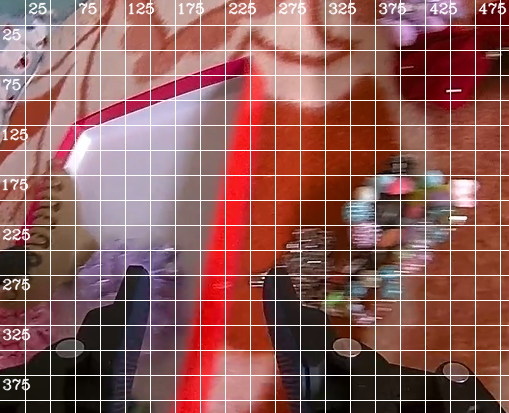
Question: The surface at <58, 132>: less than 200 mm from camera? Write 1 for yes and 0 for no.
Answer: 0

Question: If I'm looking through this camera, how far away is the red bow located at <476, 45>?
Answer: About 178 mm

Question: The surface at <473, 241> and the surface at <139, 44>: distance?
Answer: About 417 mm

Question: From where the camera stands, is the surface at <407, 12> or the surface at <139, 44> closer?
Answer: The surface at <407, 12>

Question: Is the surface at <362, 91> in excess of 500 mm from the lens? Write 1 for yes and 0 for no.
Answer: 0

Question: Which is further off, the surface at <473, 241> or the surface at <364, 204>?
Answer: The surface at <364, 204>

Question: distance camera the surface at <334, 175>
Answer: About 233 mm

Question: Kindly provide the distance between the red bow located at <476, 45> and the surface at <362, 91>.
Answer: About 94 mm

